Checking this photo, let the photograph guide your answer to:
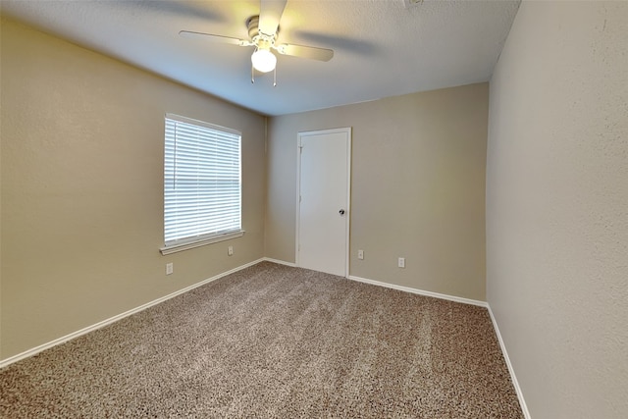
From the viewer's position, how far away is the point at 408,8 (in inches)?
62.2

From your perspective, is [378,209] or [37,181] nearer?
[37,181]

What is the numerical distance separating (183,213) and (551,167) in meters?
3.18

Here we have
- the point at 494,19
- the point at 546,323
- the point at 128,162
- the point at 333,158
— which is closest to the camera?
the point at 546,323

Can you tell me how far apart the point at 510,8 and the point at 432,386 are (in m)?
2.40

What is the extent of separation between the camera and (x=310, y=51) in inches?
68.9

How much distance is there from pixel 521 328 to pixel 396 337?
915mm

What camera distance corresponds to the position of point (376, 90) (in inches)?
116

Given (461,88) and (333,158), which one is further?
(333,158)

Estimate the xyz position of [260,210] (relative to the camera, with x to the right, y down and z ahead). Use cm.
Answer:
(-87, 2, 416)

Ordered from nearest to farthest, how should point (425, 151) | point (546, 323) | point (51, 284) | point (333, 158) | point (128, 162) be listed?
point (546, 323) < point (51, 284) < point (128, 162) < point (425, 151) < point (333, 158)

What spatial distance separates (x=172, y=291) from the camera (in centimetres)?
288

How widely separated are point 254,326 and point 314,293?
0.89m

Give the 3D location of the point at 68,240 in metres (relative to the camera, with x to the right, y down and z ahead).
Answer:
(-1.98, 0.25, 2.06)

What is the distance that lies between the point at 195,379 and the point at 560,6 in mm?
2717

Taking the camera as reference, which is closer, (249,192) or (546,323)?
(546,323)

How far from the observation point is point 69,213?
6.75 feet

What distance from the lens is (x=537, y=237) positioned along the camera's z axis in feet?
4.18

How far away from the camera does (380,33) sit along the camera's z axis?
6.05ft

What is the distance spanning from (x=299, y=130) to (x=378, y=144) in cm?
123

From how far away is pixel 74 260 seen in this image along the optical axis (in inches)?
82.8

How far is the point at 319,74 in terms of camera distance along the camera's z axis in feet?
8.18

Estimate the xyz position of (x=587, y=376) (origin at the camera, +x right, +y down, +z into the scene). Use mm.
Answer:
(892, 544, 834)
